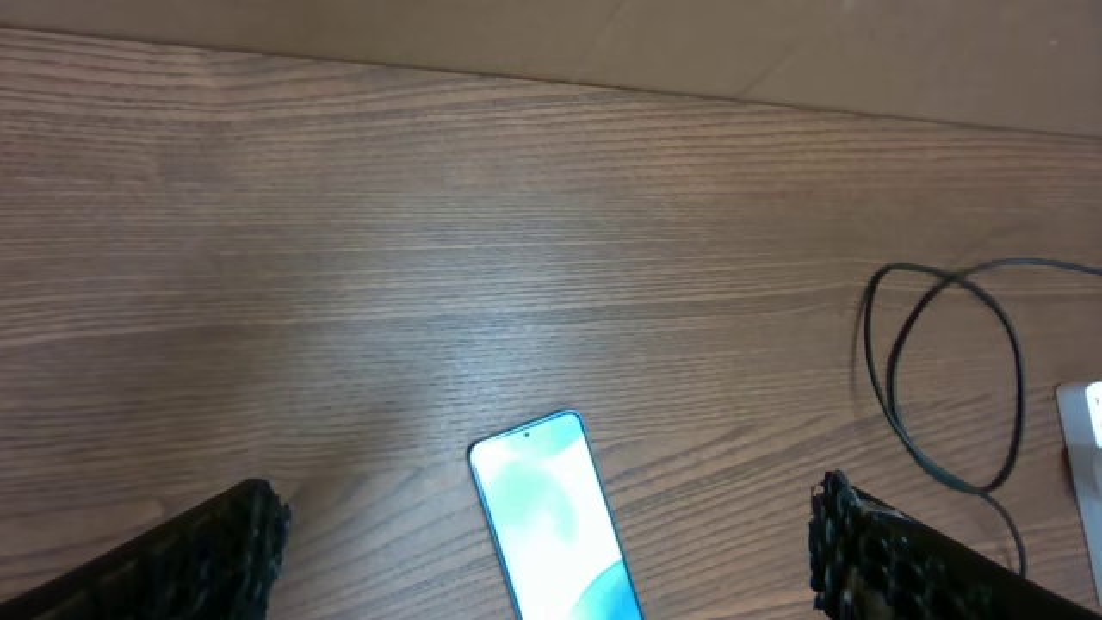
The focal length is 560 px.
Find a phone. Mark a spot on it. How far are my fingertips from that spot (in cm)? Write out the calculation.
Where the fingertips would meet: at (546, 509), depth ≈ 9.5 cm
Phone: at (534, 467), depth ≈ 34.7 cm
Ahead = object depth - fingertip depth = 34.7 - 9.5 = 25.2 cm
Right of the fingertips ≈ -1.0 cm
Down from the fingertips ≈ 6.3 cm
Distance = sqrt(ahead^2 + right^2 + down^2) = sqrt(25.2^2 + (-1.0)^2 + 6.3^2) = 26.0 cm
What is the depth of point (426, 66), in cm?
36.7
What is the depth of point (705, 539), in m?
0.388
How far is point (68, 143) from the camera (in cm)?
29.8
